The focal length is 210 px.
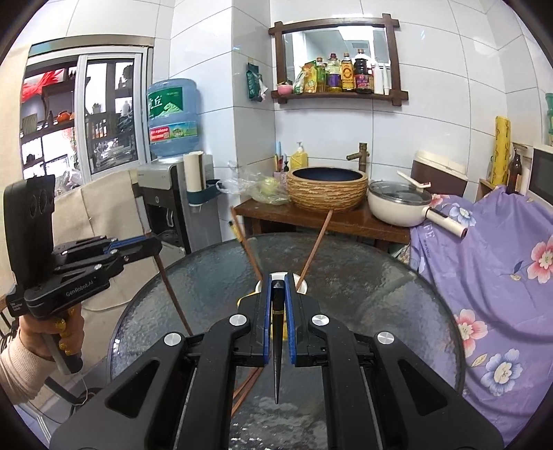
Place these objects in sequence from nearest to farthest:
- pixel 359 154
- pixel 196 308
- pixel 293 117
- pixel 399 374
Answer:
pixel 399 374
pixel 196 308
pixel 359 154
pixel 293 117

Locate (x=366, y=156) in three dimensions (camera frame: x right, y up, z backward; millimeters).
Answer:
(475, 350, -1010)

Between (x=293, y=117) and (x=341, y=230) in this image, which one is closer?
(x=341, y=230)

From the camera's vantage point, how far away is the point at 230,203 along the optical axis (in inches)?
43.79

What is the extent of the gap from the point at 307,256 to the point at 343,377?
1.902ft

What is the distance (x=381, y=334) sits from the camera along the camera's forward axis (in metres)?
0.068

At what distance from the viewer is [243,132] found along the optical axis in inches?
38.81

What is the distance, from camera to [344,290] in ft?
1.561

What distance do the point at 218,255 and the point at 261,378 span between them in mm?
417

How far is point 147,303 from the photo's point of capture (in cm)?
43.8

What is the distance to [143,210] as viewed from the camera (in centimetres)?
104.0

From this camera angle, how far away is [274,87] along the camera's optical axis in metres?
1.134

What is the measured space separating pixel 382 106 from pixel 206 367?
125.0 centimetres

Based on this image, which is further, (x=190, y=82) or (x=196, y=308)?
(x=190, y=82)

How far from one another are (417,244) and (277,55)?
1.269 m

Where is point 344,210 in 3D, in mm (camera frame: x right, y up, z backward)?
(293, 56, -885)

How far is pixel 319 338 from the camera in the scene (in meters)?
0.073

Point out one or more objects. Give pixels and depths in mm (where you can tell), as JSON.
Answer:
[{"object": "round table", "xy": [380, 277], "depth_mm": 504}, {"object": "glossy cream pot", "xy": [394, 204], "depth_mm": 691}, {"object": "rough woven-look basin", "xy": [327, 189], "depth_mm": 820}, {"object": "glossy black chopstick", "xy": [277, 350]}]
